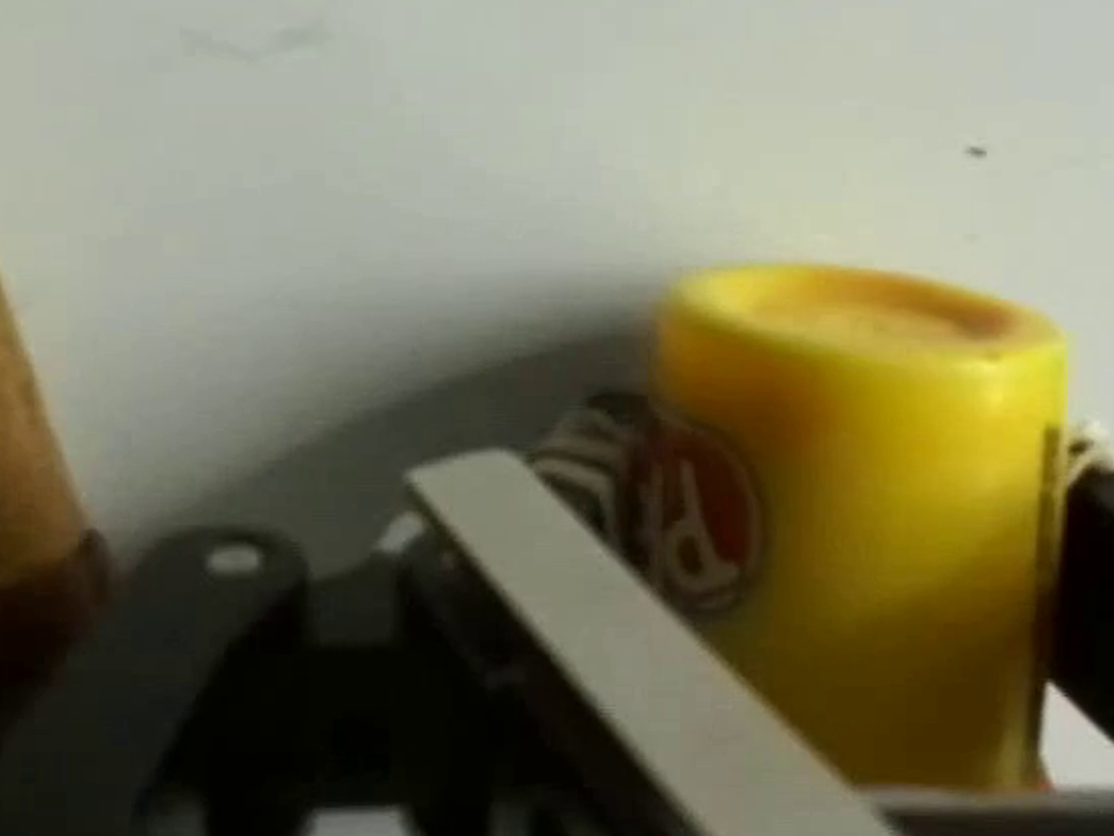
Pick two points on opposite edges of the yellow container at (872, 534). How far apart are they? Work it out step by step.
Physical size ≈ 3.9 cm
Edges: (629, 505), (1055, 545)
Apparent size = √((1055 − 629)² + (545 − 505)²) = 428 px
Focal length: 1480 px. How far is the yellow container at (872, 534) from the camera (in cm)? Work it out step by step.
Depth = focal length × physical size ÷ apparent size = 1480 × 3.9 ÷ 428 = 13.5 cm
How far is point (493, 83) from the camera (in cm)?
15.9
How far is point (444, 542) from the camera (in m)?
0.118
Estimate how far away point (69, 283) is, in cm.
16.4
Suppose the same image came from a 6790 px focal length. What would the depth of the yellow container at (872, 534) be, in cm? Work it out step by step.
Depth = focal length × physical size ÷ apparent size = 6790 × 3.9 ÷ 428 = 61.9 cm
